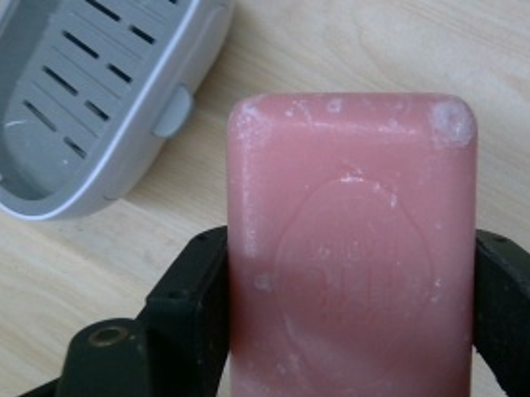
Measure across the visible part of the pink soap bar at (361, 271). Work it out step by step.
Physical span ≈ 4.9 cm
Edges: (230, 271), (473, 271)
Apparent span = 473 - 230 = 243 px
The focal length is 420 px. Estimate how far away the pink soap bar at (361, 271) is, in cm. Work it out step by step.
Depth = focal length · physical span / apparent span = 420 · 4.9 / 243 = 8.5 cm
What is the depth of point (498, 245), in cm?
8.7
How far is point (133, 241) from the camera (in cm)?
20.0
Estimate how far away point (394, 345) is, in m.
0.084
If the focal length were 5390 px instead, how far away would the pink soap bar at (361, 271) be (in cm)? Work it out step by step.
Depth = focal length · physical span / apparent span = 5390 · 4.9 / 243 = 108.7 cm
